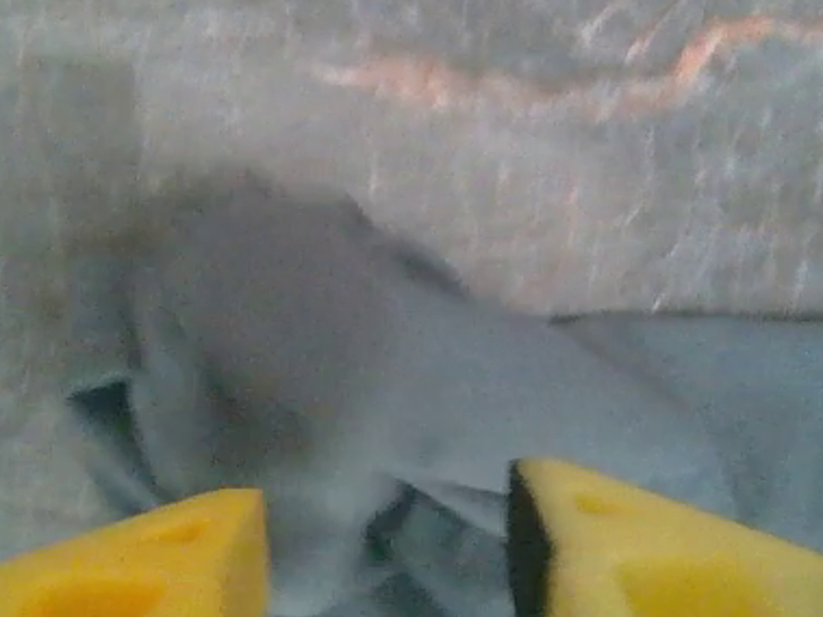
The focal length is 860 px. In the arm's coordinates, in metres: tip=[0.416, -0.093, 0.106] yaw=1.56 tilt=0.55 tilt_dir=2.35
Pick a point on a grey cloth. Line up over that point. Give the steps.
Grey cloth: at (313, 363)
Going straight down, the gripper lands at: (237, 354)
Offset right in the picture ≈ 0.014 m
Offset up in the picture ≈ -0.003 m
Picture right, in the arm's axes = (cos(yaw), sin(yaw)) = (cos(1.56), sin(1.56)) = (0.011, 1.000)
Picture up, in the arm's axes = (-sin(yaw), cos(yaw)) = (-1.000, 0.011)
Move = offset right × picture right + offset up × picture up = 0.014 × (0.011, 1.000) + (-0.003) × (-1.000, 0.011) = (0.003, 0.014) m
New position = tip + move = (0.416, -0.093) + (0.003, 0.014) = (0.419, -0.079) m
Distance to move = √(0.003² + 0.014²) = 0.014 m
Lined up already (within 0.02 m)? 0.014 < 0.02, so yes
